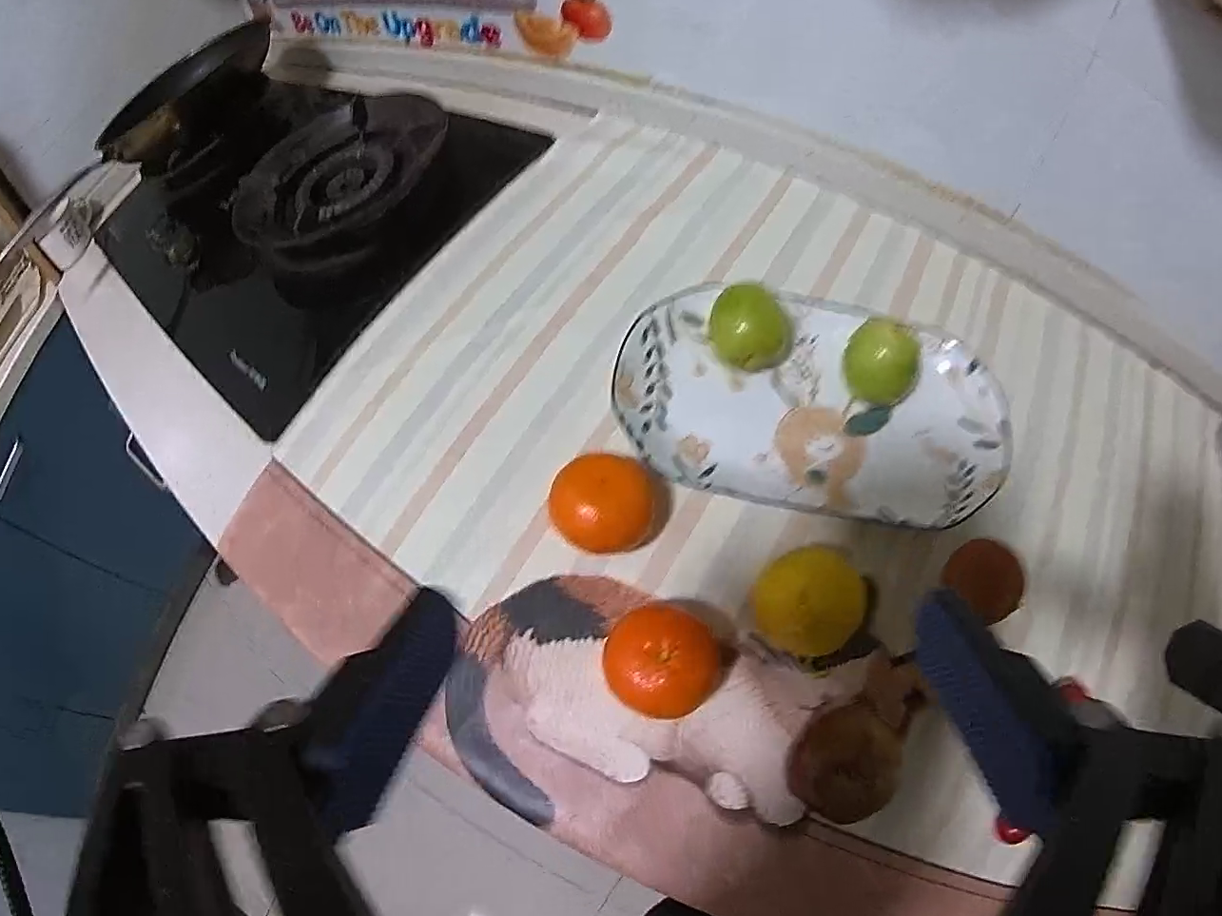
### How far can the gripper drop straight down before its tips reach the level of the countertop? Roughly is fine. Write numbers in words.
Two hundred sixteen millimetres.

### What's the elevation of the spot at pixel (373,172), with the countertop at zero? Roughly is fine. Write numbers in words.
Twenty-four millimetres.

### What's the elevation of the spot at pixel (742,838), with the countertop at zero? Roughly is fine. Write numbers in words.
Zero millimetres.

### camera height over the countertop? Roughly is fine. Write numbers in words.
Three hundred forty-nine millimetres.

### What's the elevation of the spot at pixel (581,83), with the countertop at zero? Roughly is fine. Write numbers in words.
Thirty-three millimetres.

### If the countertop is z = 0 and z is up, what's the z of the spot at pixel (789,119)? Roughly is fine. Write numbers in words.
Fifty-two millimetres.

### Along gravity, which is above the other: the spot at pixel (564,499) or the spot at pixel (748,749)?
The spot at pixel (564,499).

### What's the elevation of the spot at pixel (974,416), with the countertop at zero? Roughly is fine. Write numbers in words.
Fifteen millimetres.

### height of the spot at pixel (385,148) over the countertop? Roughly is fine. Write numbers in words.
Twenty-nine millimetres.

